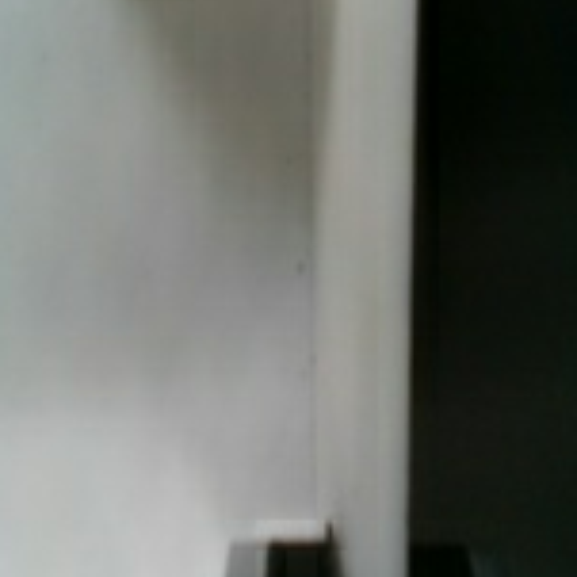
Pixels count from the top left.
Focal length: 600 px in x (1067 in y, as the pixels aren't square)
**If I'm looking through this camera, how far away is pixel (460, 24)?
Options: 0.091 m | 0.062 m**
0.091 m

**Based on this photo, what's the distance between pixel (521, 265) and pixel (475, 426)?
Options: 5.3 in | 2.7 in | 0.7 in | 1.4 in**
0.7 in

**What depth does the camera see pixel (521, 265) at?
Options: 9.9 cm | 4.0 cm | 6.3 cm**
9.9 cm

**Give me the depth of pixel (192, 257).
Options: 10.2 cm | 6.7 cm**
10.2 cm

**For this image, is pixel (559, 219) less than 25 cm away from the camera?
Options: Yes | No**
Yes

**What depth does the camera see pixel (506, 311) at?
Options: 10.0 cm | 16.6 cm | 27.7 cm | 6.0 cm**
10.0 cm

